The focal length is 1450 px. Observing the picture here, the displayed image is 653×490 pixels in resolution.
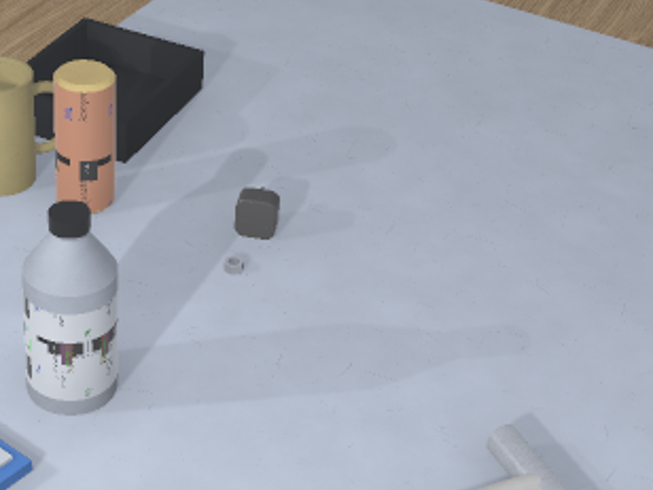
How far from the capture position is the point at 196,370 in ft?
3.782

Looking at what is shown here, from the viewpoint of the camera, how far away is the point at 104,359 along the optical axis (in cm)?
108.3

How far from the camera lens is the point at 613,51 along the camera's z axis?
1667 millimetres

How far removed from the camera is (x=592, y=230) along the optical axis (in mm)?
1365

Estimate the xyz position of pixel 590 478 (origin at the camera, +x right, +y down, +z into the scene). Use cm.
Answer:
(19.9, 17.6, 109.2)

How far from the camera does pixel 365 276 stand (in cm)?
127.4

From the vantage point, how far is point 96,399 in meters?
1.099

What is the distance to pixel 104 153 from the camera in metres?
1.280

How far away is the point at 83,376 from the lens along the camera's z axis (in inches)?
42.45

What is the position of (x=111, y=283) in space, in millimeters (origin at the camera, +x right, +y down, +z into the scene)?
(-156, 28, 1050)

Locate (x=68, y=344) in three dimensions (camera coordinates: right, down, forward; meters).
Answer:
(-0.188, 0.073, 1.057)

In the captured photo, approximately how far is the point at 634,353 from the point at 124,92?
593mm

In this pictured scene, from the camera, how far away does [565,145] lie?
1.487 meters
